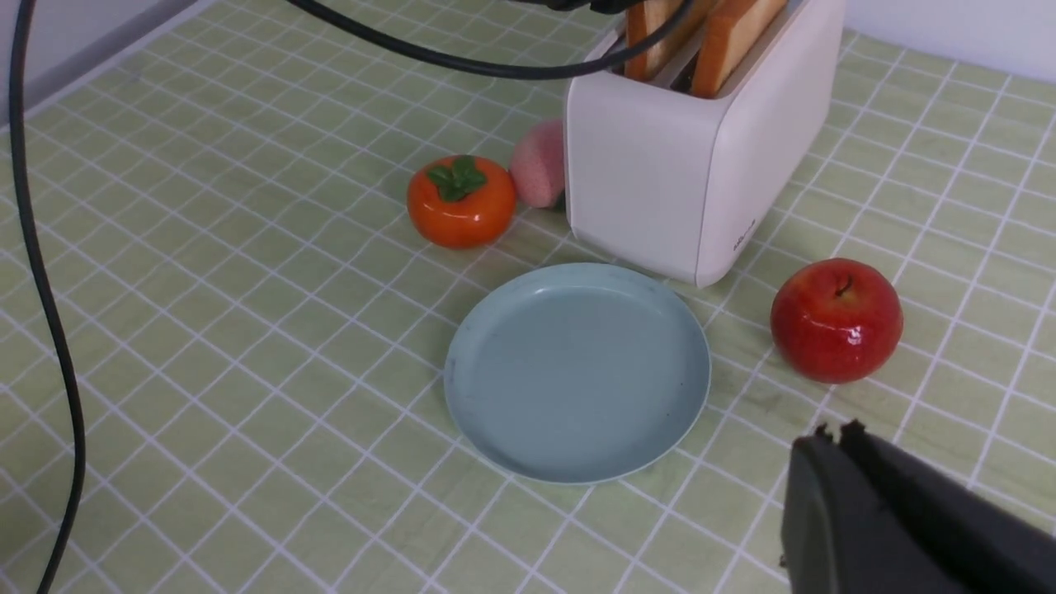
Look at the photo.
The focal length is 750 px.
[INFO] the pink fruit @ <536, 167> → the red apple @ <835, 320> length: 0.263 m.
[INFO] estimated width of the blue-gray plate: 0.188 m.
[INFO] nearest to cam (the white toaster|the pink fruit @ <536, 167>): The white toaster.
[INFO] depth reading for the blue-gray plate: 0.544 m.
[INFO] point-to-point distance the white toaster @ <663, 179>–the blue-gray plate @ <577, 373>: 0.152 m.
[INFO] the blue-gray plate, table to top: 0.016 m.
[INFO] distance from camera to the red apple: 0.474 m.
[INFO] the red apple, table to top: 0.072 m.
